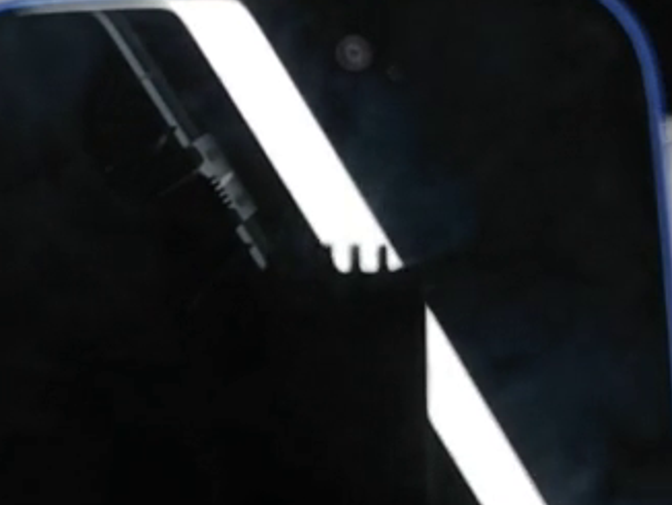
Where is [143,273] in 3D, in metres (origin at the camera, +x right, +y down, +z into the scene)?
(-0.017, 0.002, 0.094)

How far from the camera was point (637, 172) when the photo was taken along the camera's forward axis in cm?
9.5

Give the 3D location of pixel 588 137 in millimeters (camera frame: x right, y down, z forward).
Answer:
(23, -11, 95)

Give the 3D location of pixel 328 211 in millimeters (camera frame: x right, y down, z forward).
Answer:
(-1, -4, 95)

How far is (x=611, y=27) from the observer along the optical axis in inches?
3.77

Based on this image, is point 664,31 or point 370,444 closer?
point 370,444

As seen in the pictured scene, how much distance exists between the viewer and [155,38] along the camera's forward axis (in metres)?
0.09

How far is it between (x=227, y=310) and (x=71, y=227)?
0.02 metres

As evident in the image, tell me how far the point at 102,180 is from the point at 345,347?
0.088ft

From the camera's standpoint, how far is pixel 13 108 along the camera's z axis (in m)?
0.09

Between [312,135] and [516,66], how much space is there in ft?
0.07

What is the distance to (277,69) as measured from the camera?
95 mm

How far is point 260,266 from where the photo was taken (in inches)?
3.71

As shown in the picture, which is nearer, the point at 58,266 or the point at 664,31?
the point at 58,266

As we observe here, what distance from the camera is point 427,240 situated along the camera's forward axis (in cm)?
9.5

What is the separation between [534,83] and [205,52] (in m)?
0.03

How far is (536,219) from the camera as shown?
0.311 ft

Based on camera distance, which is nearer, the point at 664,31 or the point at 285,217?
the point at 285,217

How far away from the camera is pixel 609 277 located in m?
0.10

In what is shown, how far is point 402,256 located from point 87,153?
30mm
